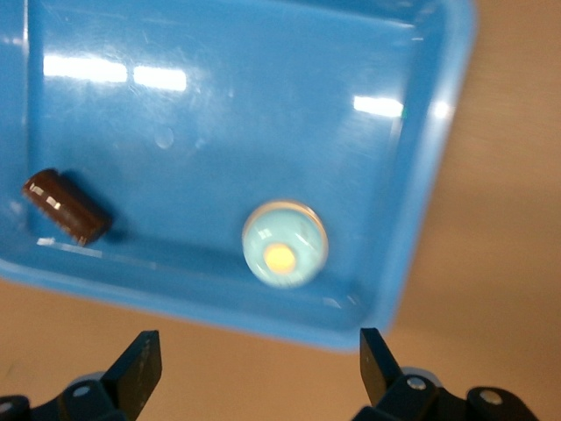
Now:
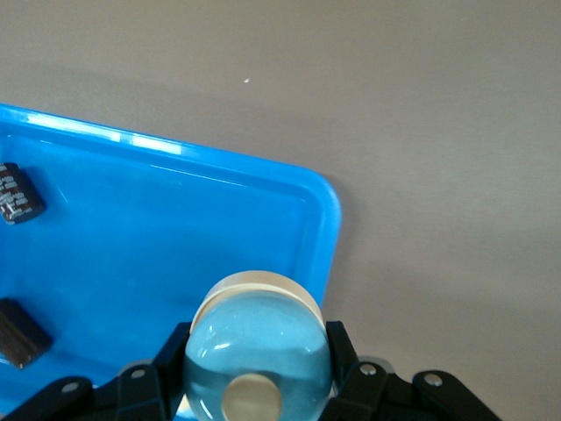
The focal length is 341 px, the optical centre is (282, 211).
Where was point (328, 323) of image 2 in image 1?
on the gripper
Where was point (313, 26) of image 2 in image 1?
out of view
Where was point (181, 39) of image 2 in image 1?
out of view
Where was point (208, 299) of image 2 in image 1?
moved
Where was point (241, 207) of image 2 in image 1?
[334, 40]
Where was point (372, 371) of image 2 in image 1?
on the gripper
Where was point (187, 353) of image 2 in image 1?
on the gripper
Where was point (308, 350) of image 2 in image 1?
moved
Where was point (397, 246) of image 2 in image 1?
[518, 80]
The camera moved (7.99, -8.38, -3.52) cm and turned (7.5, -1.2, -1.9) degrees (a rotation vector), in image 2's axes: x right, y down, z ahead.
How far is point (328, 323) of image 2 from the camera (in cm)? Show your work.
Match in image 1: it moves with the camera, so can't triangulate
Depth by eye ≈ 15.1 cm
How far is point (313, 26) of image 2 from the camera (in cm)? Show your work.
Match in image 1: out of view, so can't triangulate
Depth by eye ≈ 27.0 cm
